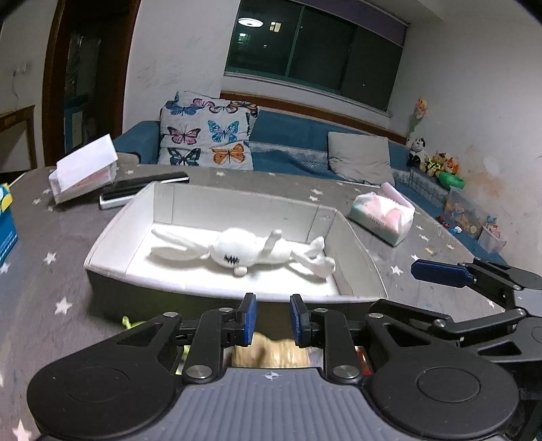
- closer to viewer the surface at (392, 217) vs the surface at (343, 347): the surface at (343, 347)
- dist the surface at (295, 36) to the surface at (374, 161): 1.60 metres
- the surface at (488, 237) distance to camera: 1.35 metres
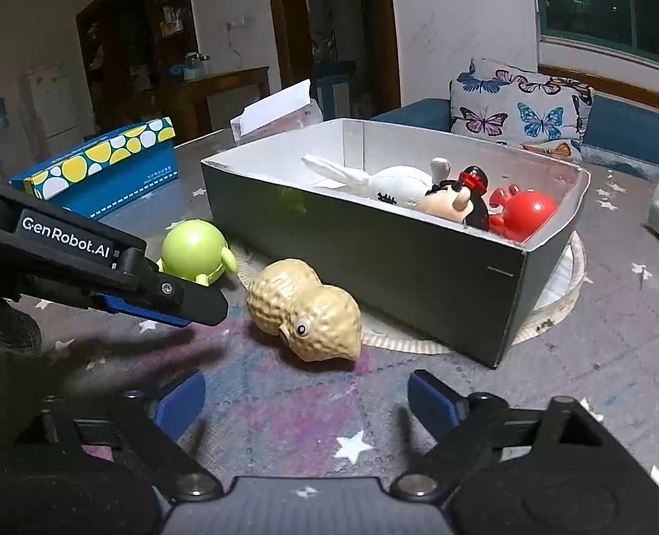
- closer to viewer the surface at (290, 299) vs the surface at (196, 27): the surface at (290, 299)
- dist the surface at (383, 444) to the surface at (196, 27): 3.24 metres
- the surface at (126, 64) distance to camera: 3.37 metres
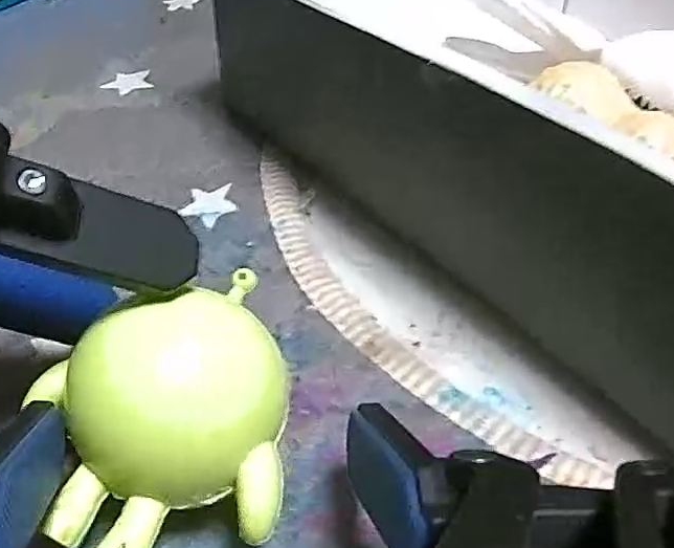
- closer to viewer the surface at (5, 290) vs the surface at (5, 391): the surface at (5, 290)
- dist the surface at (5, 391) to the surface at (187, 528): 0.07 metres
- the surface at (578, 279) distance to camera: 0.19 metres
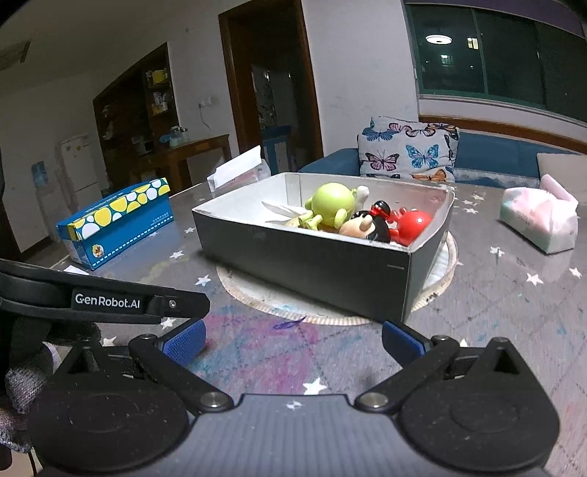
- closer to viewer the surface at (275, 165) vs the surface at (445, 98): the surface at (445, 98)
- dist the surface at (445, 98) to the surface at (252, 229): 2.42 metres
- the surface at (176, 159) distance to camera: 2.02 metres
